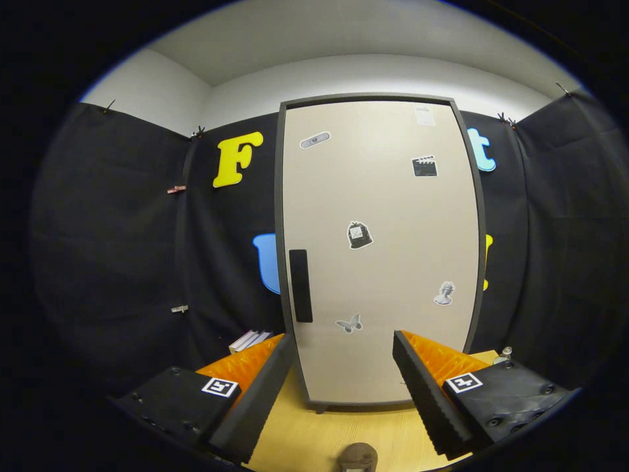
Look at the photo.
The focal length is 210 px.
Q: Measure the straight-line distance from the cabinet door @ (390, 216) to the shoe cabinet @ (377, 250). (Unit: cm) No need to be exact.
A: 7
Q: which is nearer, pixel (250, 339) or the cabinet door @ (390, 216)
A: cabinet door @ (390, 216)
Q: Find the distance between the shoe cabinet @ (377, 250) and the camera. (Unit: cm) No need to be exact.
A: 35
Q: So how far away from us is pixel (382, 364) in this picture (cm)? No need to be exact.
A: 35
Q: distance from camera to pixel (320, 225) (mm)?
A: 370
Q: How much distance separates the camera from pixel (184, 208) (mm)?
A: 942
